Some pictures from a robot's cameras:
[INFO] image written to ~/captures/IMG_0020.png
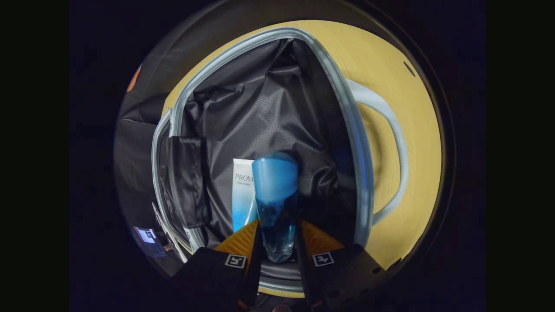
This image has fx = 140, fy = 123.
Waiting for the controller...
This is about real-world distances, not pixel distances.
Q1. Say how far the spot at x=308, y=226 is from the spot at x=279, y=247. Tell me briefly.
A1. About 4.1 centimetres, straight-line.

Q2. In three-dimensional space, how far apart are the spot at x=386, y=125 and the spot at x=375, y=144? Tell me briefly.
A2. Straight line: 3.9 centimetres.

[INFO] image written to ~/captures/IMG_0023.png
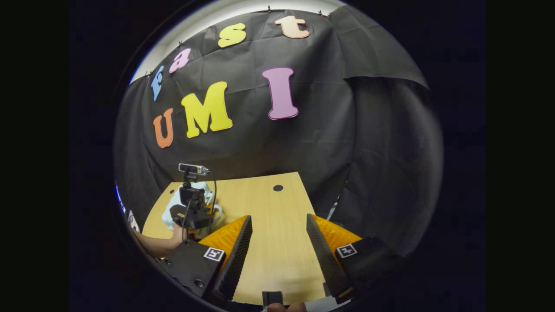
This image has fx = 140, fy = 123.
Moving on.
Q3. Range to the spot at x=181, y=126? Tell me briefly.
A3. Looks like 72.6 centimetres.

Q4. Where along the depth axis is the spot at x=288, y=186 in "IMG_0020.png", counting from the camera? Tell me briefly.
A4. It's about 11.3 centimetres away.

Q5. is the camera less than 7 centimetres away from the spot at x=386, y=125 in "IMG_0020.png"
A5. No

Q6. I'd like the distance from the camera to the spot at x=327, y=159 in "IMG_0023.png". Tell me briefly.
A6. 87.6 centimetres or so.

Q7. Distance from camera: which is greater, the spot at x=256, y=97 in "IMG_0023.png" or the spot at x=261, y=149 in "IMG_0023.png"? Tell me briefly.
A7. It's the spot at x=261, y=149 in "IMG_0023.png".

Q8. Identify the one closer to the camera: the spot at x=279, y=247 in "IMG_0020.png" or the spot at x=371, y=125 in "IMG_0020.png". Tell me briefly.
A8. Pretty sure it's the spot at x=279, y=247 in "IMG_0020.png".

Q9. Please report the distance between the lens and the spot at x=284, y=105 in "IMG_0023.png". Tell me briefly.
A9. Around 68.8 centimetres.

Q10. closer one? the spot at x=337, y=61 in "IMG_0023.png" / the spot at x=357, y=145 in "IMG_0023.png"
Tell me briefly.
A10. The spot at x=337, y=61 in "IMG_0023.png" is nearer the lens.

